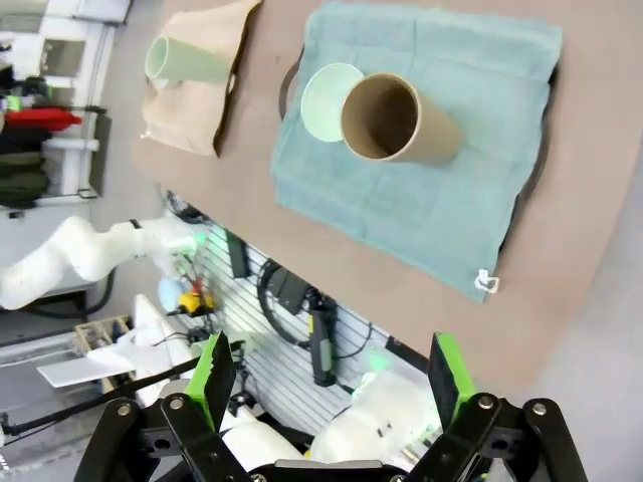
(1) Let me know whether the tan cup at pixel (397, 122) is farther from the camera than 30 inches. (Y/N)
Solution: N.
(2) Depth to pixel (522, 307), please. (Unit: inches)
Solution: 16.0 inches.
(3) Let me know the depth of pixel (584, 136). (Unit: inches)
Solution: 13.1 inches.
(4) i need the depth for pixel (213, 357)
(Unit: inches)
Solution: 4.7 inches.
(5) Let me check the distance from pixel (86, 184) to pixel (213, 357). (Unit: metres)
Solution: 4.526 metres.
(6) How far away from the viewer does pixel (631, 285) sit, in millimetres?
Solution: 741 millimetres.
